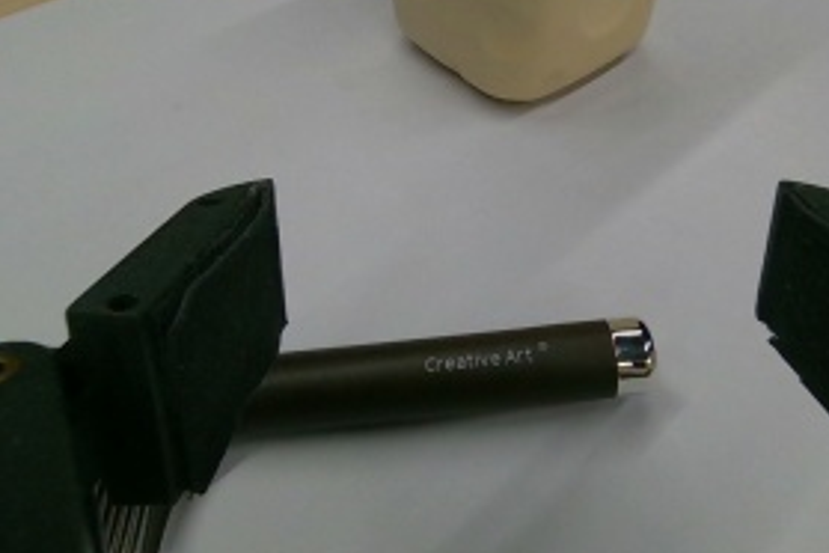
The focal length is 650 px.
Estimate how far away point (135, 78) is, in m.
0.249
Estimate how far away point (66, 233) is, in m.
0.198
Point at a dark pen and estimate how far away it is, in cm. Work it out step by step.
Location: (447, 376)
Opposite edges: (440, 336), (449, 418)
Size in the image = sqrt((449 - 440)^2 + (418 - 336)^2) = 82 px
Actual size: about 1.9 cm
Distance = focal length * actual size / size in the image = 650 * 1.9 / 82 = 15.1 cm
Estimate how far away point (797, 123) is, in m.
0.233
